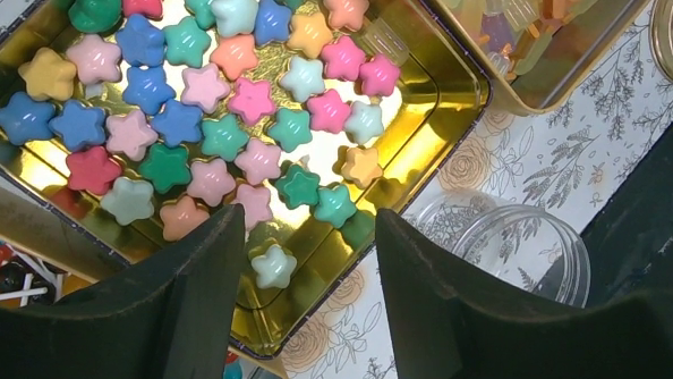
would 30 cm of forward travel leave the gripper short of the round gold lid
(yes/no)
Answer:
no
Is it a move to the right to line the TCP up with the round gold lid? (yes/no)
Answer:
yes
